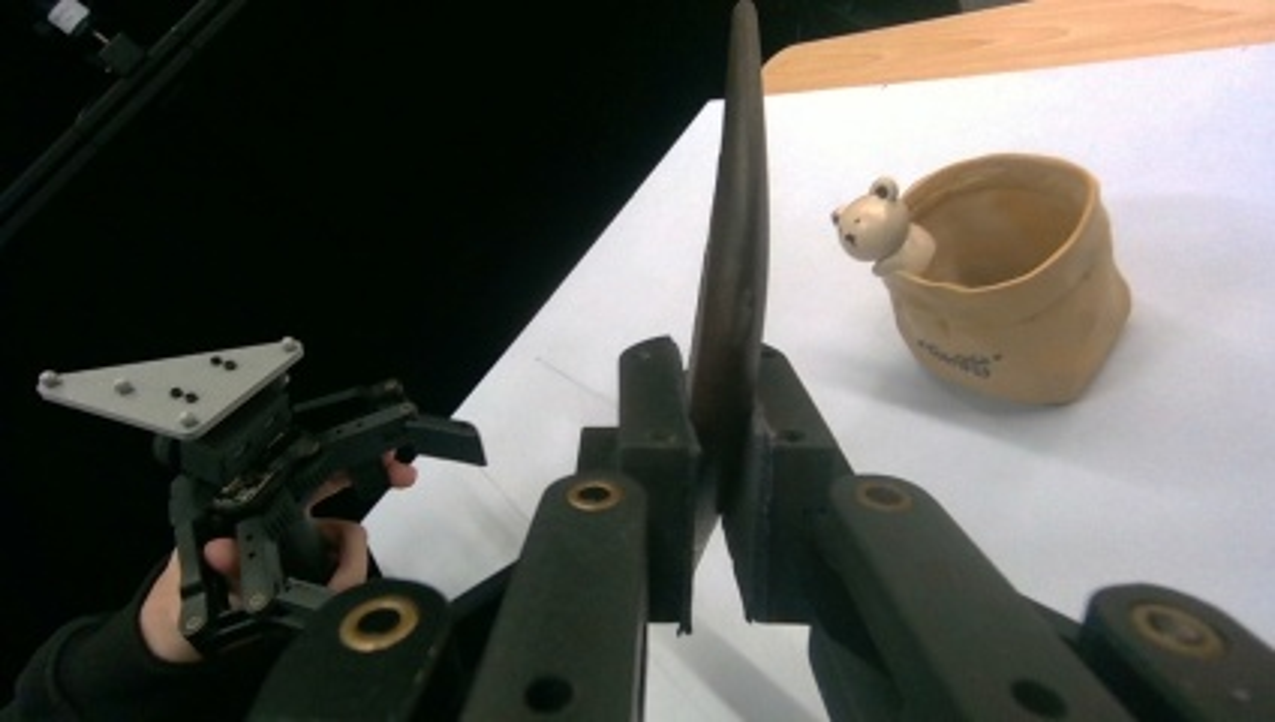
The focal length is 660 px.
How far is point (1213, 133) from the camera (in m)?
0.288
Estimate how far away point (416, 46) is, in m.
1.038
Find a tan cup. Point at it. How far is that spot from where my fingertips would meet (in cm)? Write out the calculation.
Where the fingertips would meet: at (688, 398), depth ≈ 11.2 cm
Tan cup: at (1011, 314), depth ≈ 22.4 cm
Ahead = object depth − fingertip depth = 22.4 − 11.2 = 11.2 cm
Right of the fingertips ≈ 12.1 cm
Down from the fingertips ≈ -2.2 cm
Straight-line distance = √(ahead² + right² + down²) = √(11.2² + 12.1² + (-2.2)²) = 16.6 cm
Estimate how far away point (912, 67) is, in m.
0.492
